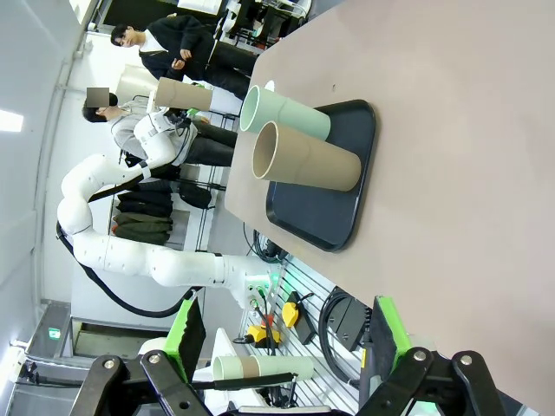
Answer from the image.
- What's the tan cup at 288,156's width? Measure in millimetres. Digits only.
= 70
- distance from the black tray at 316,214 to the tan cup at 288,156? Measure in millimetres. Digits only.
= 194
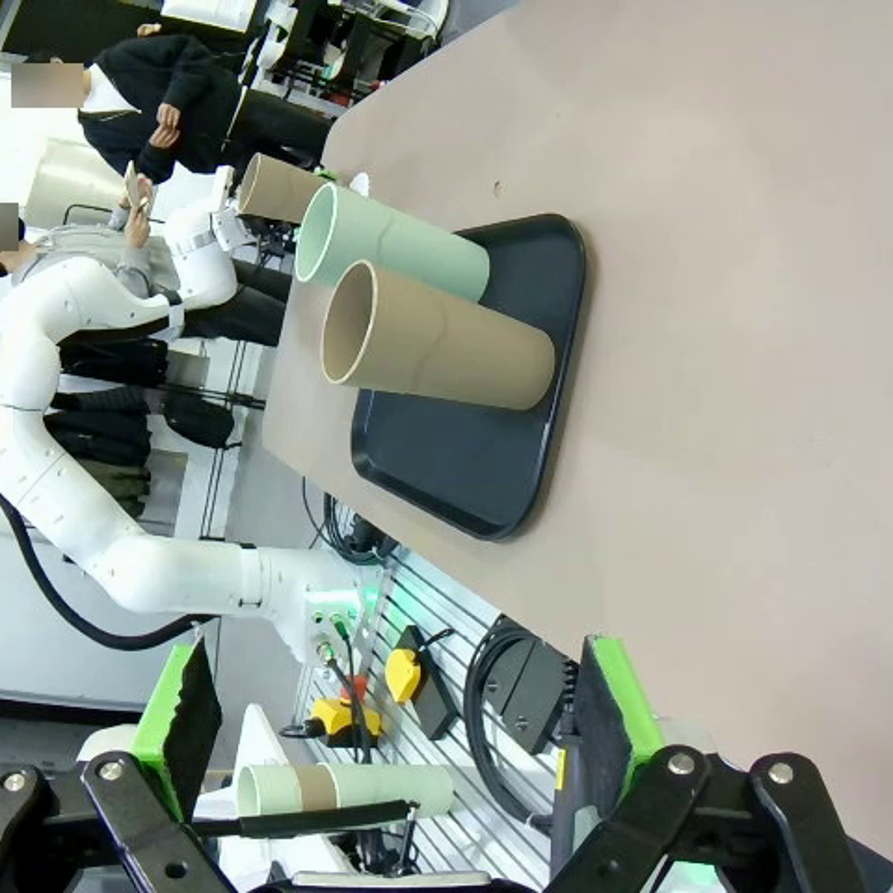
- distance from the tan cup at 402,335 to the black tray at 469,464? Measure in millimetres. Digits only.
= 185
